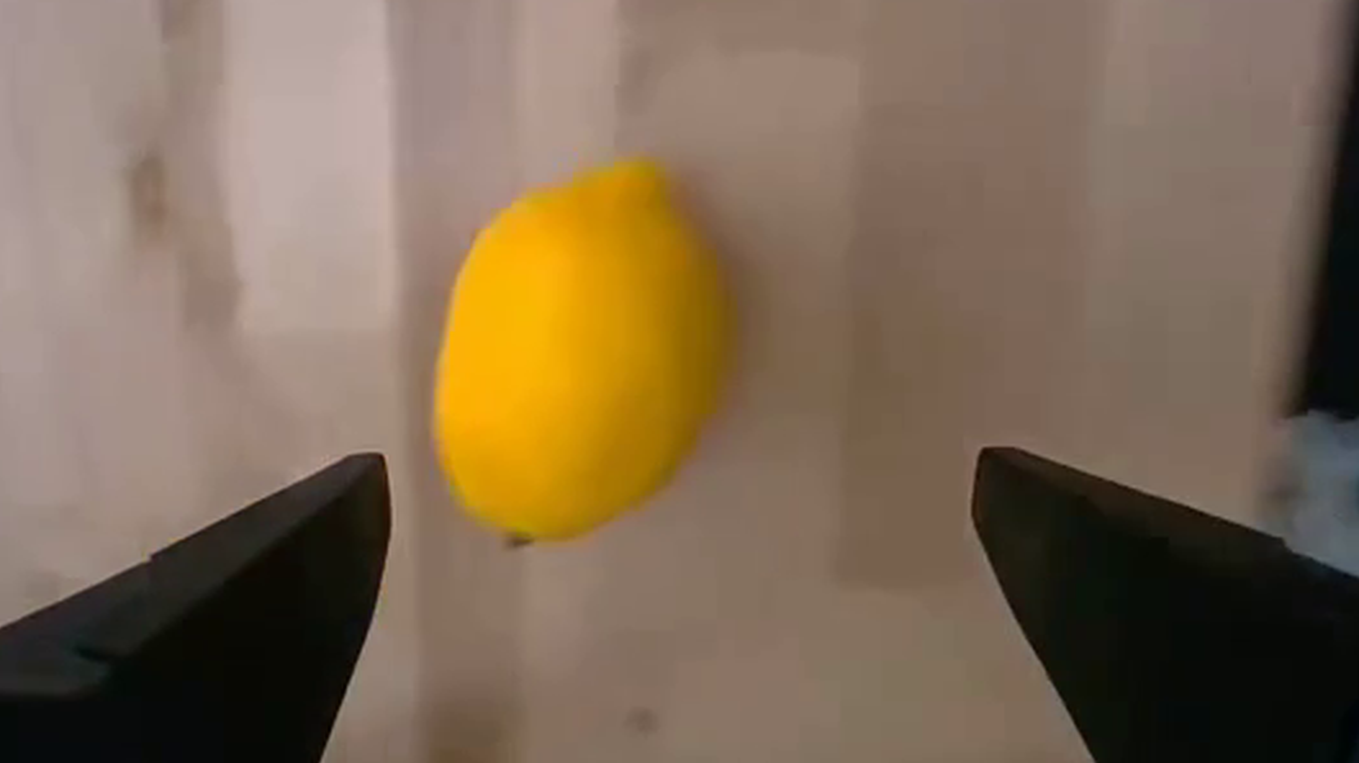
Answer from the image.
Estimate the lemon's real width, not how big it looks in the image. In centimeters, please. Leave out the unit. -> 5.6
